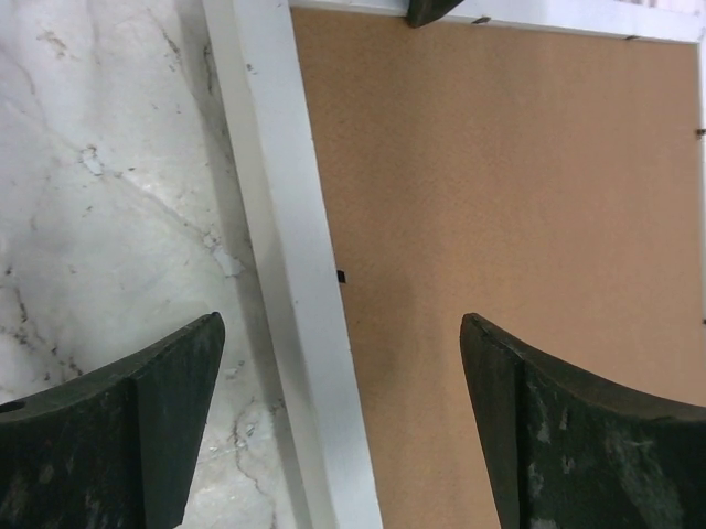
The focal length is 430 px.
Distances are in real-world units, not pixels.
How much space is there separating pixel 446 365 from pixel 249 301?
9.0 cm

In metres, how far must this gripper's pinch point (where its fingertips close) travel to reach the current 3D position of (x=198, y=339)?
0.047

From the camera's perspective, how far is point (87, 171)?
136 millimetres

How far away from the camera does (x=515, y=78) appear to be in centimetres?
20.6

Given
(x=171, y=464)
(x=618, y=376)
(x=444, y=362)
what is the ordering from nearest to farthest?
(x=171, y=464) → (x=444, y=362) → (x=618, y=376)

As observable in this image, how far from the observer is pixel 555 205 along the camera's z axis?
0.227 meters

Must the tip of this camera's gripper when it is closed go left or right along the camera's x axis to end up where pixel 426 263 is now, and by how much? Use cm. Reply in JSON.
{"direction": "right", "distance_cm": 3.5}

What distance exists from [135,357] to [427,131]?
0.137 meters

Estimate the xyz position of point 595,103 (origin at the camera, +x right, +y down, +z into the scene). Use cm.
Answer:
(13.5, -9.3, 24.2)

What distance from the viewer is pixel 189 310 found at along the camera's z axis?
153 mm

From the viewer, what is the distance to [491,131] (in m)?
0.199

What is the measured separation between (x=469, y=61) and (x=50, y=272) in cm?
18.1

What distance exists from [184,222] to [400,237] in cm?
8.2

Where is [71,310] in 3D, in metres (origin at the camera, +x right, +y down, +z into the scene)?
(-0.090, 0.013, 0.134)

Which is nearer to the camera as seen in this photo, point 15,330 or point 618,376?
point 15,330

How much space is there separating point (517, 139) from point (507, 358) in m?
0.143

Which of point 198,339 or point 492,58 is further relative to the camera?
point 492,58

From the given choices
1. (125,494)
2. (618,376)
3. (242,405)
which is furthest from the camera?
(618,376)

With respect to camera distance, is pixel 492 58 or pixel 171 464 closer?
pixel 171 464

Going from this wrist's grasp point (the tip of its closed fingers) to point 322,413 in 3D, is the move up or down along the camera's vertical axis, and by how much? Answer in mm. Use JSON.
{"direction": "down", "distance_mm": 29}

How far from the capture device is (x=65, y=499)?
2.78 inches

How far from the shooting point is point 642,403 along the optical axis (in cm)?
7.0

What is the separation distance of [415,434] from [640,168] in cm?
22.4

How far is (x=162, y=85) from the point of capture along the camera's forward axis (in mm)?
148

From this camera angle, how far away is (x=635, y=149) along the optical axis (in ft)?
0.881

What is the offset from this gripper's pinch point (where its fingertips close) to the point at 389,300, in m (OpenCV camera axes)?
(0.019, -0.006, 0.024)

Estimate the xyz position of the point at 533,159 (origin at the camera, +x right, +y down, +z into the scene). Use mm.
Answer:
(89, -54, 216)
